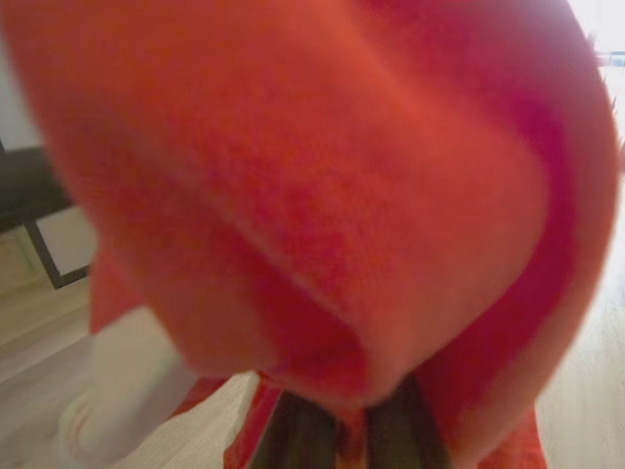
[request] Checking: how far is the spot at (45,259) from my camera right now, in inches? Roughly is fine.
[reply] Somewhere near 50 inches.
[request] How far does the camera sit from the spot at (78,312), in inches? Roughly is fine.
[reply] Around 45 inches.
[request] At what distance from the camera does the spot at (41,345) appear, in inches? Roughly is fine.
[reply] Estimated at 40 inches.
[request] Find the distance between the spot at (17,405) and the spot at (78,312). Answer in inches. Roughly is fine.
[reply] 15 inches
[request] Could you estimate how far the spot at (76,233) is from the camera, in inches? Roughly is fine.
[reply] I'd estimate 52 inches.
